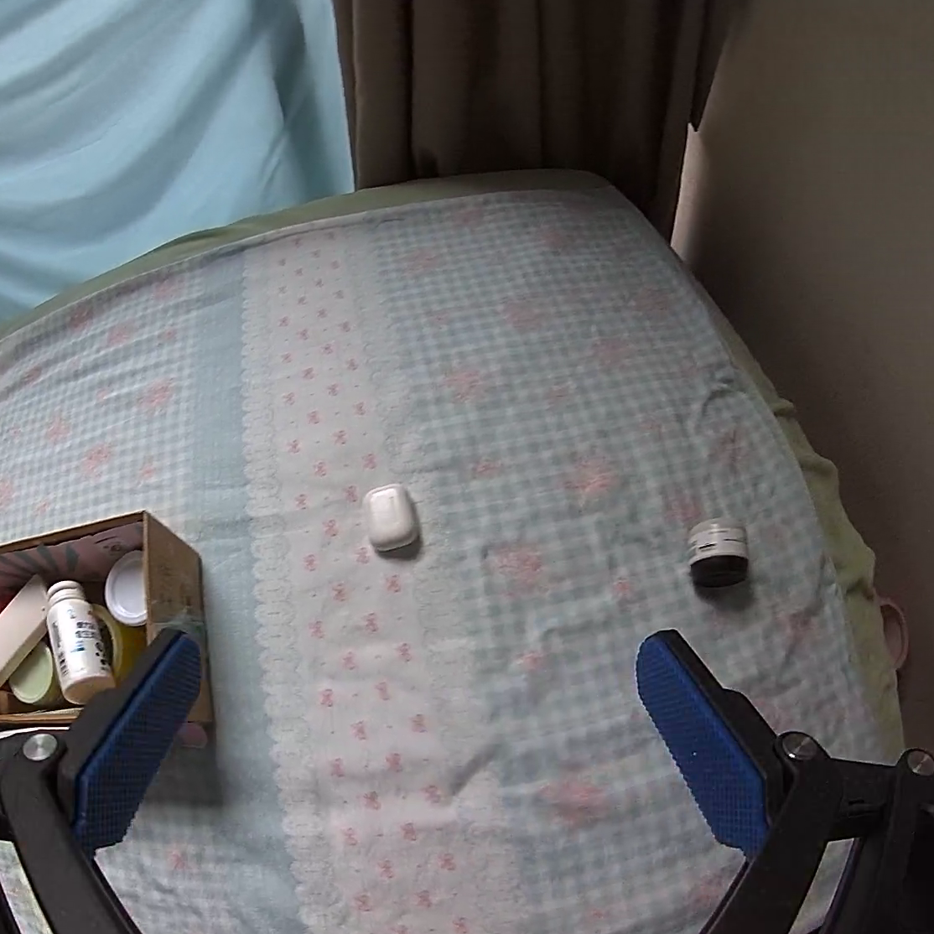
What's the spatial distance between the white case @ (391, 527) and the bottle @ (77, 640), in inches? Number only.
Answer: 11
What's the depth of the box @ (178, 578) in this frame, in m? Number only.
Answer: 0.39
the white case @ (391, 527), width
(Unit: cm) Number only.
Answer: 4
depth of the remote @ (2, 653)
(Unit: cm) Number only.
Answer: 36
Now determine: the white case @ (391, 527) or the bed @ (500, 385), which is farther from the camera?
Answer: bed
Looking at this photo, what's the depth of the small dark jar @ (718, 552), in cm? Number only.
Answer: 37
